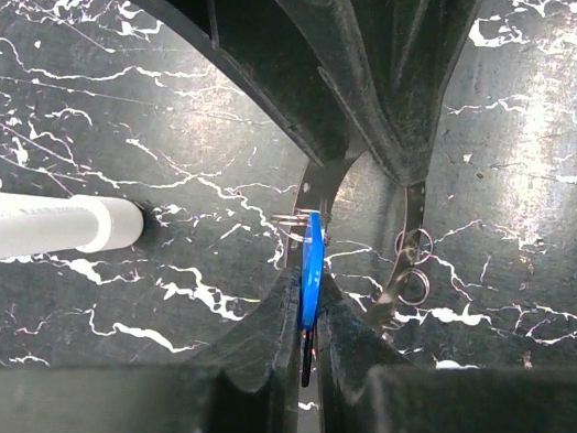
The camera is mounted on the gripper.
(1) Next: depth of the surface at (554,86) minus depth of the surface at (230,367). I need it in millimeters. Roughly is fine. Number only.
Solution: 193
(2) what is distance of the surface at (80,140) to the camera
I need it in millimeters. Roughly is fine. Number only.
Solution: 353
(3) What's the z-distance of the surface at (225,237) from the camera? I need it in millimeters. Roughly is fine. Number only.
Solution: 326
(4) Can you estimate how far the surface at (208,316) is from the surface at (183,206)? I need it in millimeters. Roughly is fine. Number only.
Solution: 78
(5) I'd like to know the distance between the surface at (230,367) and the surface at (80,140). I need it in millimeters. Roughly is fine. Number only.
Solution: 320
